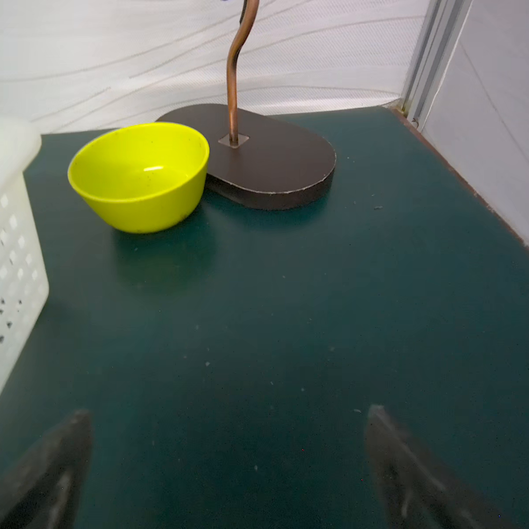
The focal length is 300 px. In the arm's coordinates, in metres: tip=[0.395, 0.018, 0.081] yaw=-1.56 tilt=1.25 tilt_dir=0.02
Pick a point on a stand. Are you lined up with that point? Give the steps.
Stand: at (272, 155)
Where the gripper would land if lowered vertically: (233, 481)
Error right in the image ≈ 0.045 m
Error up in the image ≈ 0.255 m
Image right, in the arm's axes = (cos(yaw), sin(yaw)) = (cos(-1.56), sin(-1.56)) = (0.011, -1.000)
Image up, in the arm's axes = (-sin(yaw), cos(yaw)) = (1.000, 0.011)
Move = error right * image right + error up * image up = 0.045 * (0.011, -1.000) + 0.255 * (1.000, 0.011) = (0.255, -0.042) m
Target = tip + move = (0.395, 0.018) + (0.255, -0.042) = (0.650, -0.024) m
Length of the move = sqrt(0.255^2 + (-0.042)^2) = 0.258 m
Lined up (within 0.02 m)? 0.258 >= 0.02, so no
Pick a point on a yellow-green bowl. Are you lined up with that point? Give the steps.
Yellow-green bowl: at (139, 179)
Where the gripper would land if lowered vertically: (233, 481)
Error right in the image ≈ -0.090 m
Error up in the image ≈ 0.231 m
Image right, in the arm's axes = (cos(yaw), sin(yaw)) = (cos(-1.56), sin(-1.56)) = (0.011, -1.000)
Image up, in the arm's axes = (-sin(yaw), cos(yaw)) = (1.000, 0.011)
Move = error right * image right + error up * image up = -0.090 * (0.011, -1.000) + 0.231 * (1.000, 0.011) = (0.230, 0.093) m
Target = tip + move = (0.395, 0.018) + (0.230, 0.093) = (0.625, 0.111) m
Length of the move = sqrt(0.230^2 + 0.093^2) = 0.248 m
Lined up (within 0.02 m)? 0.248 >= 0.02, so no
